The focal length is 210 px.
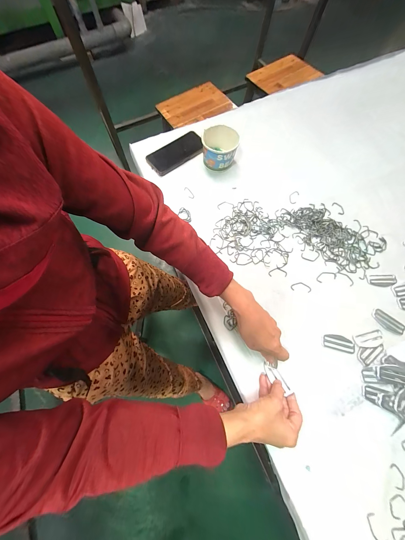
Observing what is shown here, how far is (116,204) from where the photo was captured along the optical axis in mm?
249

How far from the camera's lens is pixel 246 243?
48.9 cm

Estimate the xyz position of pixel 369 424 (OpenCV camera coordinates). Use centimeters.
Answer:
(27.7, 25.6, 39.8)

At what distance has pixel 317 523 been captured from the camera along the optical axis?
1.184 feet

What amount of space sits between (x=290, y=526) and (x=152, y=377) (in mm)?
910

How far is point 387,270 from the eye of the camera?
484 millimetres

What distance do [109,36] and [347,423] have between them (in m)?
2.804

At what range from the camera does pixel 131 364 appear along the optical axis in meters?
0.530

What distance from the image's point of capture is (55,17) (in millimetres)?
1391

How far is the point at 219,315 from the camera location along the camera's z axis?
439 mm

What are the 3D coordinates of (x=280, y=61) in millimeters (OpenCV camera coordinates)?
(359, -985, 927)

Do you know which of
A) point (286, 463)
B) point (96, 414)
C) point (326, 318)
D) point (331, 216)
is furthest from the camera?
point (331, 216)

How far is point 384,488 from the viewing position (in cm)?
37.5

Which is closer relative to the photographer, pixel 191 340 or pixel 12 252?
pixel 12 252

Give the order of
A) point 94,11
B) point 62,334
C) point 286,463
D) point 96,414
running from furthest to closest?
point 94,11 > point 286,463 > point 96,414 > point 62,334

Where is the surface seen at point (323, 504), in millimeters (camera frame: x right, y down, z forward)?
(181, 353, 365)

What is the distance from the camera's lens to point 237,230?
498 millimetres

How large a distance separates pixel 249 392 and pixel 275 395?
0.064m

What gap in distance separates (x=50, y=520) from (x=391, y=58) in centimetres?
219.6

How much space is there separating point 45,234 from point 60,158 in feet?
0.270

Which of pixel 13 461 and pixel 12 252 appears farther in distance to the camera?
pixel 13 461

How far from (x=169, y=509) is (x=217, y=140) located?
4.851 feet

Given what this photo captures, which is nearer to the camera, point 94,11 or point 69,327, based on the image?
point 69,327
